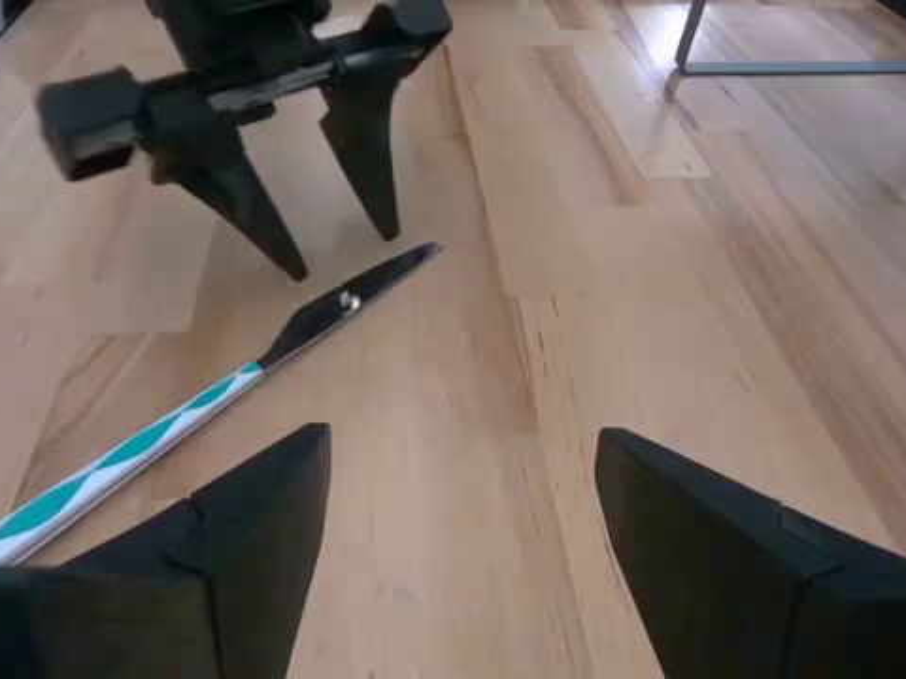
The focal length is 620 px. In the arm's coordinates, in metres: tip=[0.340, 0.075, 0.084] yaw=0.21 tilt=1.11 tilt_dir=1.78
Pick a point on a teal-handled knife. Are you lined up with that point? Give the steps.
Teal-handled knife: pixel (27, 529)
Going straight down, the gripper lands at: (452, 635)
Error right in the image ~ -0.140 m
Error up in the image ~ 0.031 m
Image right, in the arm's axes = (cos(yaw), sin(yaw)) = (cos(0.21), sin(0.21)) = (0.978, 0.208)
Image up, in the arm's axes = (-sin(yaw), cos(yaw)) = (-0.208, 0.978)
Move = error right * image right + error up * image up = -0.140 * (0.978, 0.208) + 0.031 * (-0.208, 0.978) = (-0.143, 0.001) m
New position = tip + move = (0.340, 0.075) + (-0.143, 0.001) = (0.197, 0.076) m
Distance to move = sqrt((-0.143)**2 + 0.001**2) = 0.143 m
Lined up (within 0.02 m)? 0.143 >= 0.02, so no
